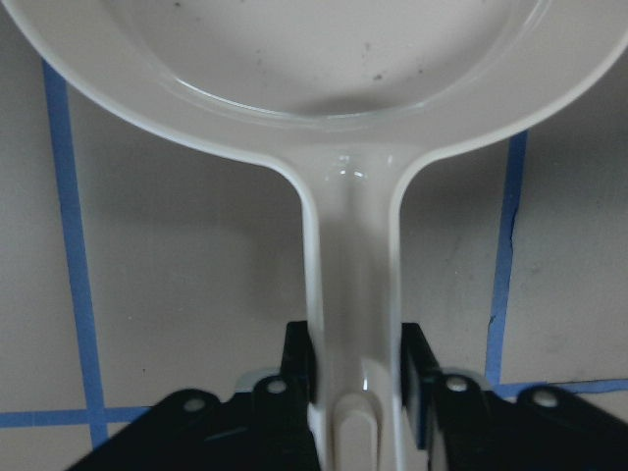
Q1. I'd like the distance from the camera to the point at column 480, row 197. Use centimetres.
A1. I'd estimate 25.7 centimetres.

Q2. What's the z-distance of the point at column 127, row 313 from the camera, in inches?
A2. The point at column 127, row 313 sits about 9.9 inches away.

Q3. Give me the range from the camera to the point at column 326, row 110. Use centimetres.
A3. It's roughly 19.4 centimetres from the lens.

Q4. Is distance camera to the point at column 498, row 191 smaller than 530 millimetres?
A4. Yes

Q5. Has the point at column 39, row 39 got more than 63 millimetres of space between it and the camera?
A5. Yes

